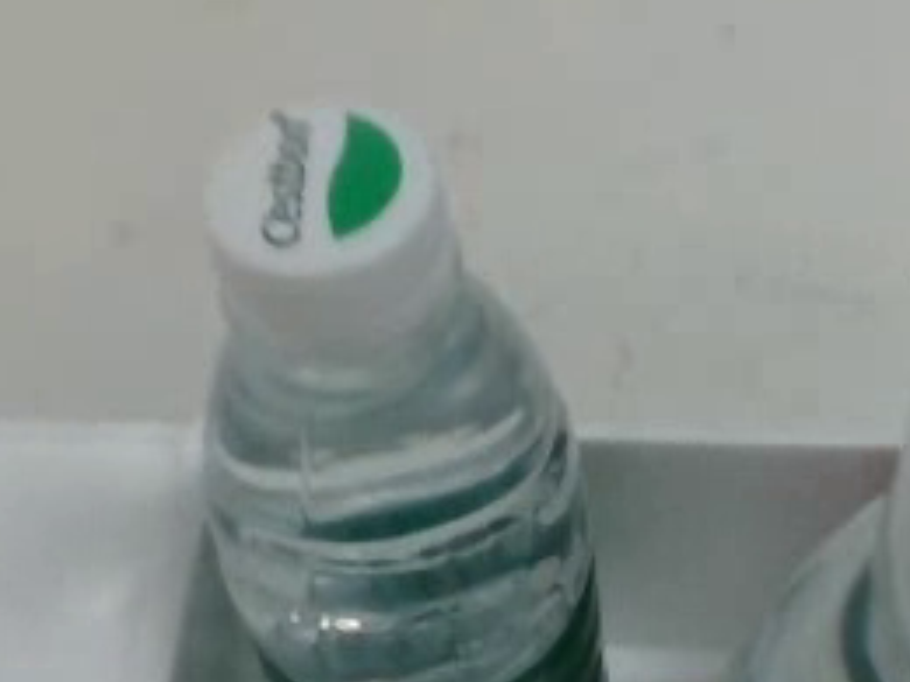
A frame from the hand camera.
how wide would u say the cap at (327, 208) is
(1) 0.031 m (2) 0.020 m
1
